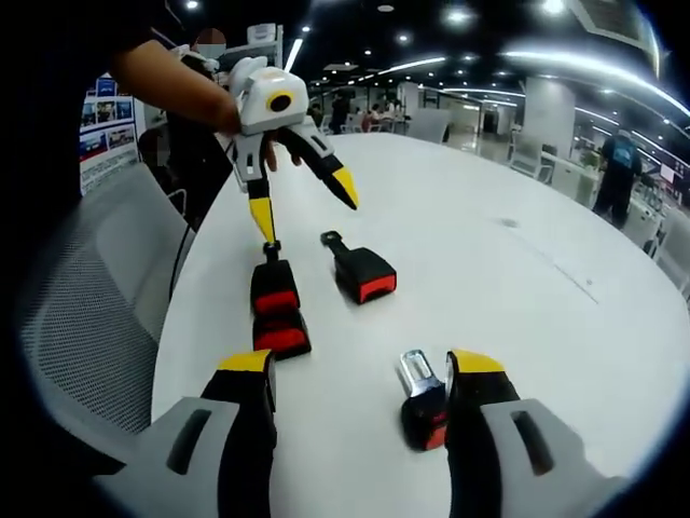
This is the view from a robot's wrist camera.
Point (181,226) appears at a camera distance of 0.372 m.
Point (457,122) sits 4.699 m from the camera.
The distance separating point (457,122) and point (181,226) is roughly 6.294 m.
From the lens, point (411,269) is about 0.295 m away.
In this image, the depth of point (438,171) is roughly 0.717 m.
